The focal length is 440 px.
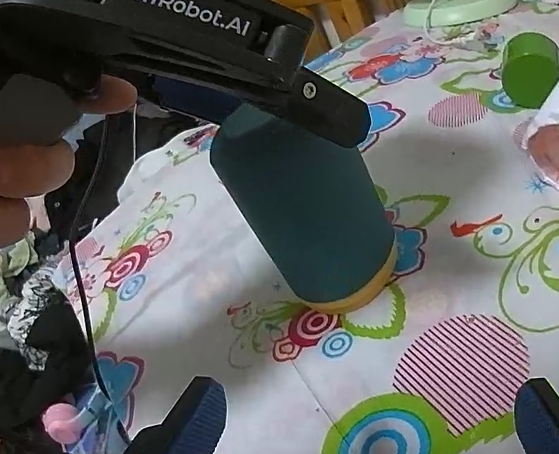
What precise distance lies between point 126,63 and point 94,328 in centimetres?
27.3

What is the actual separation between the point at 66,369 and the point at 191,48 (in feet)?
2.77

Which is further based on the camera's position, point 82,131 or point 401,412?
point 82,131

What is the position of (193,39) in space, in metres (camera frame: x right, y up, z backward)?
(-0.022, 0.044, -0.094)

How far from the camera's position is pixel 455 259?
0.21 metres

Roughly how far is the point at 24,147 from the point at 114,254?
0.30 m

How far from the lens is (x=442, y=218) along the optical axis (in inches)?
9.55

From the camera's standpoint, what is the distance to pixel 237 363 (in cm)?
23.2

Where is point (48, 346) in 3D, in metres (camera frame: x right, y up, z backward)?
(-0.492, -0.227, -0.788)

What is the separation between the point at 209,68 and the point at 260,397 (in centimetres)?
16.3

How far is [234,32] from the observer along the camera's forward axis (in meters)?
0.10

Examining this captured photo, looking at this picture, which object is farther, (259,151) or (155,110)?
(155,110)

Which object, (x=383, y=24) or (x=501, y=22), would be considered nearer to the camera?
(x=501, y=22)

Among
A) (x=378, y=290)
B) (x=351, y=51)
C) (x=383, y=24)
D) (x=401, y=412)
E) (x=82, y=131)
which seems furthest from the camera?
(x=82, y=131)

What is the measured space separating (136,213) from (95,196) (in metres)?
0.77

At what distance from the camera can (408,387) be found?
0.573 ft

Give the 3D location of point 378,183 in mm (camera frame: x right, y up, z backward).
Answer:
(68, 31, -297)

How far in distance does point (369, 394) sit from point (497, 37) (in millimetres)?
438

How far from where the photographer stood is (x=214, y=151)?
0.18 metres

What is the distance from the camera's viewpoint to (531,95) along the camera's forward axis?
0.928ft

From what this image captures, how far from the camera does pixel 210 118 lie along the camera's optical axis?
223 mm

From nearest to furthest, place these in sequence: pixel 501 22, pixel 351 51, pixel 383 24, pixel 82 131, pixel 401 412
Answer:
1. pixel 401 412
2. pixel 501 22
3. pixel 351 51
4. pixel 383 24
5. pixel 82 131

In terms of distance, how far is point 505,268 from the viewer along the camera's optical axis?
0.20 metres
